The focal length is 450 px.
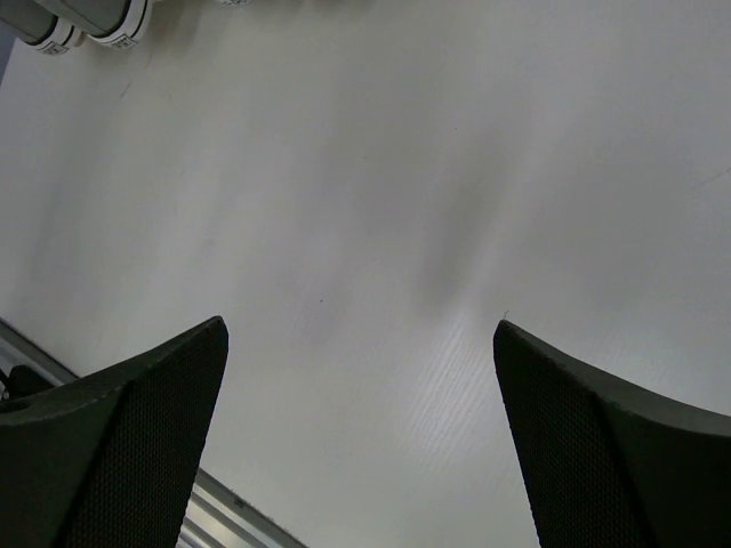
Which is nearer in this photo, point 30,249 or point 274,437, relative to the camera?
point 274,437

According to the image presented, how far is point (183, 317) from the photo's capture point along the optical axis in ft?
1.543

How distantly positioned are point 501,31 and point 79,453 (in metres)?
0.407

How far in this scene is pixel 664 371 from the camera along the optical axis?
331 mm

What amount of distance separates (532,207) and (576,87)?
99mm

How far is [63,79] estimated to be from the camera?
1.732 feet

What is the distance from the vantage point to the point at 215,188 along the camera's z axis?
0.457 meters

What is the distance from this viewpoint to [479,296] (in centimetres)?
37.4

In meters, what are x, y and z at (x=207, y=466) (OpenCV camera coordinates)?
(-0.166, 0.201, 0.462)

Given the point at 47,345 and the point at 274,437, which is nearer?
the point at 274,437

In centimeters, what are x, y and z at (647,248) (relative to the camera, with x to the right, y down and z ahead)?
(21.1, -1.9, 33.5)

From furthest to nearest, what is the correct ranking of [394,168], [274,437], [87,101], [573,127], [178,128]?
[87,101] → [178,128] → [274,437] → [394,168] → [573,127]

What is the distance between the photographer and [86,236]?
0.516m

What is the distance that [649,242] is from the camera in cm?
33.4

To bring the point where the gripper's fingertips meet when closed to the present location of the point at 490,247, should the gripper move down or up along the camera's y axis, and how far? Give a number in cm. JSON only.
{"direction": "up", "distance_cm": 4.0}

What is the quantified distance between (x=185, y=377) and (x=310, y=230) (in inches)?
12.27

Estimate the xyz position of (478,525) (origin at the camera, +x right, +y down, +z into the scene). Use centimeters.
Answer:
(9.3, 21.3, 37.4)

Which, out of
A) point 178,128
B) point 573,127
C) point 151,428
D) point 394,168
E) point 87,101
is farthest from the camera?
point 87,101

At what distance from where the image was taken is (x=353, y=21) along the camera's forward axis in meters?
0.411

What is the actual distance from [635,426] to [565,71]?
0.360 meters

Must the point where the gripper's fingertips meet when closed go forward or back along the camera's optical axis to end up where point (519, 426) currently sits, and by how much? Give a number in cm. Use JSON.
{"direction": "back", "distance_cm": 2.7}

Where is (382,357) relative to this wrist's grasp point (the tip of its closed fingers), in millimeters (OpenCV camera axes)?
(16, 57, 251)

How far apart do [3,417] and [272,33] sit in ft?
1.475

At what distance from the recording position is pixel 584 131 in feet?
1.145

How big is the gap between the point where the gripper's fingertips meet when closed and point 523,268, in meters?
0.251

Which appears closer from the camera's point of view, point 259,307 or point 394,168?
point 394,168

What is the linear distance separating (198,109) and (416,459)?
40.8 centimetres
